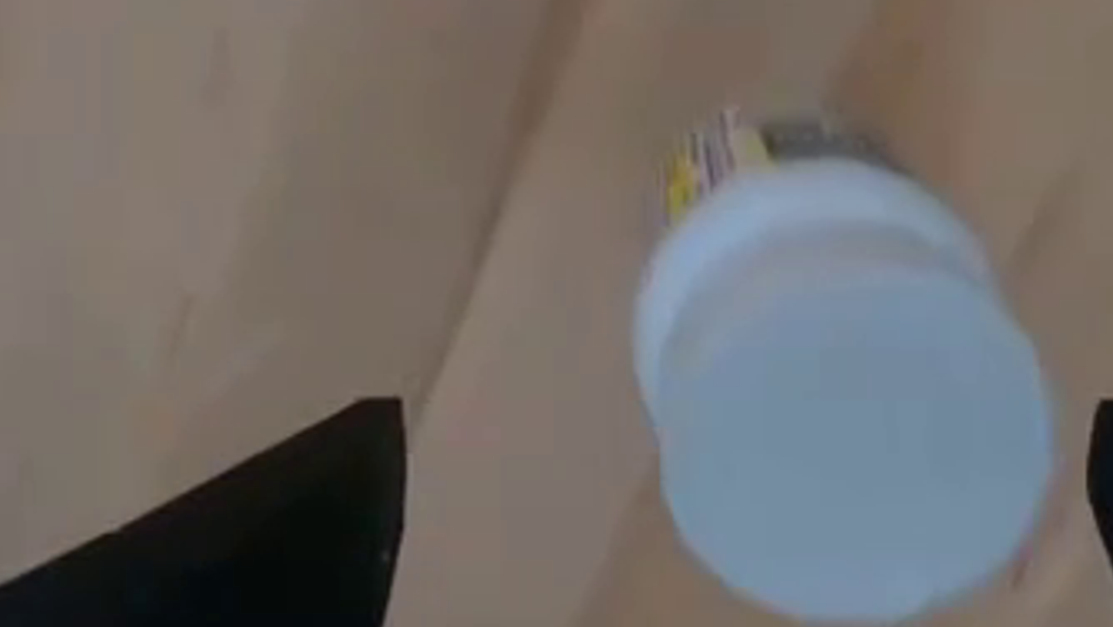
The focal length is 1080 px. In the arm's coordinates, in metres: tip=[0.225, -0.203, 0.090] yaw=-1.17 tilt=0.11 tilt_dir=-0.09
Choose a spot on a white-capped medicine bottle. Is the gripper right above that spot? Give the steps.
White-capped medicine bottle: at (844, 388)
Where the gripper would land: (757, 419)
Error right in the image ≈ 0.009 m
Error up in the image ≈ 0.004 m
Image right, in the arm's axes = (cos(yaw), sin(yaw)) = (cos(-1.17), sin(-1.17)) = (0.390, -0.921)
Image up, in the arm's axes = (-sin(yaw), cos(yaw)) = (0.921, 0.390)
Move = error right × image right + error up × image up = 0.009 × (0.390, -0.921) + 0.004 × (0.921, 0.390) = (0.007, -0.007) m
Target = tip + move = (0.225, -0.203) + (0.007, -0.007) = (0.232, -0.210) m
Length of the move = √(0.007² + (-0.007)²) = 0.010 m
Lined up (within 0.02 m)? 0.010 < 0.02, so yes
